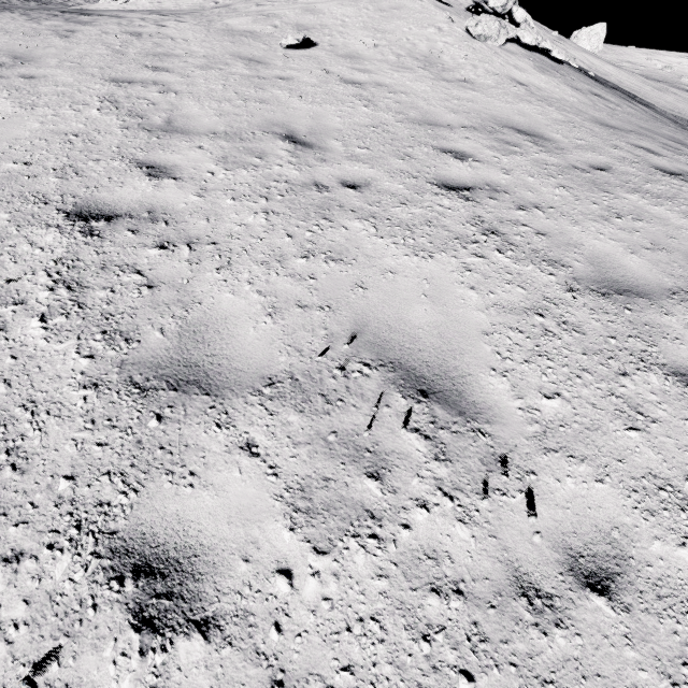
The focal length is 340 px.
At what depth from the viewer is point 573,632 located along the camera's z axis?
1.74 m

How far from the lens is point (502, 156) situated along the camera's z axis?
208 inches

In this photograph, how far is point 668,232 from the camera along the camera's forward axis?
4301 mm

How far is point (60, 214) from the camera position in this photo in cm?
332

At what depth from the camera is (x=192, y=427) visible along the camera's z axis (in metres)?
2.17

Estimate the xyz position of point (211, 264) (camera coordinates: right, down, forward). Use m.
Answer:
(-1.19, -0.71, 3.09)

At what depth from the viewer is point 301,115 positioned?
18.0ft

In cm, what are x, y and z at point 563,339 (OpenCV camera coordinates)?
(189, -4, 296)

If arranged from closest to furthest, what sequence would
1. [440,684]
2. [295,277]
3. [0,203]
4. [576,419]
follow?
[440,684], [576,419], [295,277], [0,203]

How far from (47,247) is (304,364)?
2.54m

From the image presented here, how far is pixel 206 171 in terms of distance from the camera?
13.5 ft

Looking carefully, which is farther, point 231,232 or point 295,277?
point 231,232

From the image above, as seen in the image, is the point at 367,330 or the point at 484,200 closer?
the point at 367,330

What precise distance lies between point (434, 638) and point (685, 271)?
179 inches

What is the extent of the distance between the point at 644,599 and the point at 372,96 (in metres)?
7.64

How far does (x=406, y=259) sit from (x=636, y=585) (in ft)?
9.28

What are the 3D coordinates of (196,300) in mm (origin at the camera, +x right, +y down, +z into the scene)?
(-1209, -356, 2814)

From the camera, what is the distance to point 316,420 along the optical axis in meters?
2.29

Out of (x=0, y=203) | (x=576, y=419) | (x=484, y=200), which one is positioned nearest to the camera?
(x=576, y=419)

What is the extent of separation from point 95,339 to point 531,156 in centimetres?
627

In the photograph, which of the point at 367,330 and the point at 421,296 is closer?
the point at 367,330

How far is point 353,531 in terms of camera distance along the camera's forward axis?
191cm

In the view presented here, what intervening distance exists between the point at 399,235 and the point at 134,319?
2602mm
